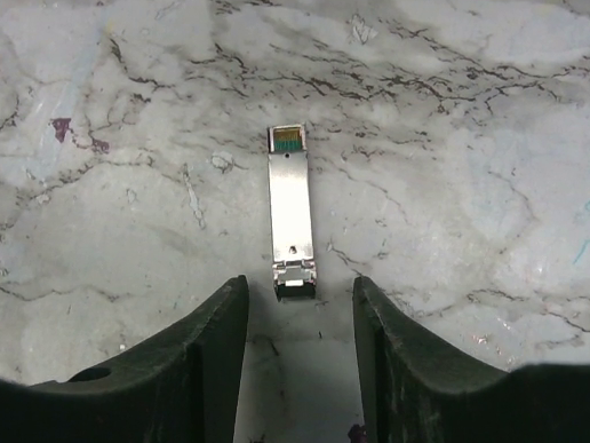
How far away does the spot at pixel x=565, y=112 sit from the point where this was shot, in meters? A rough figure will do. 0.15 meters
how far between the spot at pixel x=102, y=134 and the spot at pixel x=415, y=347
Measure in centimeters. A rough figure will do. 14 centimeters
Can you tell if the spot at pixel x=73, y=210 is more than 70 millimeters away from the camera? Yes
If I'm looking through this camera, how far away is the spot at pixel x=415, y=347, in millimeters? 87 millimeters
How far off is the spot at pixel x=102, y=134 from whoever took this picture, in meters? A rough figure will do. 0.17 meters
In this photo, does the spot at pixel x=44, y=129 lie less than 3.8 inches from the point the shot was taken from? No
